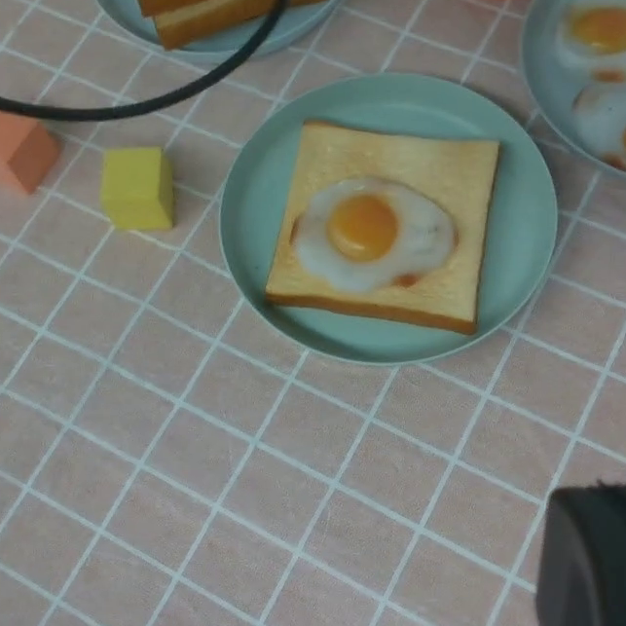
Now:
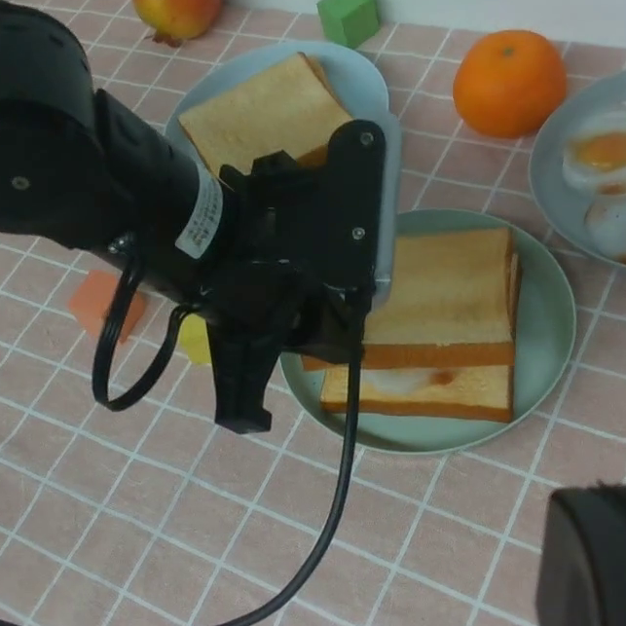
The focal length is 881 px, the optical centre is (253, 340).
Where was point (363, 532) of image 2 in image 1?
[302, 442]
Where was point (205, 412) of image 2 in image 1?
[128, 289]
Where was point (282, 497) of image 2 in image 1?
[214, 396]
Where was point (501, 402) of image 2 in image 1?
[467, 313]
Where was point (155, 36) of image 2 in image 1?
out of view
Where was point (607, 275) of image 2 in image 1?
[590, 175]
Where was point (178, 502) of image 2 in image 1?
[93, 391]
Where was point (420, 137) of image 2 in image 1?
out of view
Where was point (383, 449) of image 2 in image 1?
[332, 354]
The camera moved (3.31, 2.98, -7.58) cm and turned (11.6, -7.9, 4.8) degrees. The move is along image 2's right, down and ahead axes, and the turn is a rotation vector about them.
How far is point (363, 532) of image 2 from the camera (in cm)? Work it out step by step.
Same point in image 1: (302, 442)
Lens distortion: small
Corrected for the turn = (302, 442) rotated by (-11.6, 7.9, -4.8) degrees = (448, 623)
Parallax in y = 623 - 532 = 91 px
Pixels from centre = 623 - 340 = 283 px
Depth = (focal length * move down - pixels from centre * move ahead) / parallax = (881 * 2.98 - 283 * (-7.58)) / 91 = (2625.38 - (-2145.14)) / 91 = 4770.52 / 91 = 52.4 cm
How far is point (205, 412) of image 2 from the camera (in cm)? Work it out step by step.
Same point in image 1: (128, 289)
Lens distortion: small
Corrected for the turn = (128, 289) rotated by (-11.6, 7.9, -4.8) degrees = (254, 474)
Parallax in y = 474 - 412 = 62 px
Pixels from centre = 474 - 340 = 134 px
Depth = (focal length * move down - pixels from centre * move ahead) / parallax = (881 * 2.98 - 134 * (-7.58)) / 62 = (2625.38 - (-1015.72)) / 62 = 3641.1 / 62 = 58.7 cm
